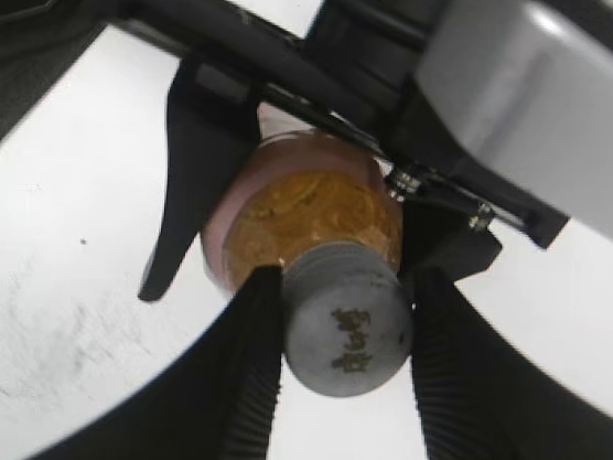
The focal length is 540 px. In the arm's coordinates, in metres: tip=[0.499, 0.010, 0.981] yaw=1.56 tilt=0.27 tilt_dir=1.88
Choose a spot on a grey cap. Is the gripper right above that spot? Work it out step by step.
Grey cap: pixel (347, 323)
Where the gripper would land: (350, 311)
Error right in the image ≈ -0.003 m
Error up in the image ≈ 0.003 m
Image right, in the arm's axes = (cos(yaw), sin(yaw)) = (cos(1.56), sin(1.56)) = (0.011, 1.000)
Image up, in the arm's axes = (-sin(yaw), cos(yaw)) = (-1.000, 0.011)
Move = error right × image right + error up × image up = -0.003 × (0.011, 1.000) + 0.003 × (-1.000, 0.011) = (-0.003, -0.003) m
Goal = tip + move = (0.499, 0.010) + (-0.003, -0.003) = (0.496, 0.007) m
Distance to move = √((-0.003)² + (-0.003)²) = 0.004 m
Lined up (within 0.02 m)? 0.004 < 0.02, so yes
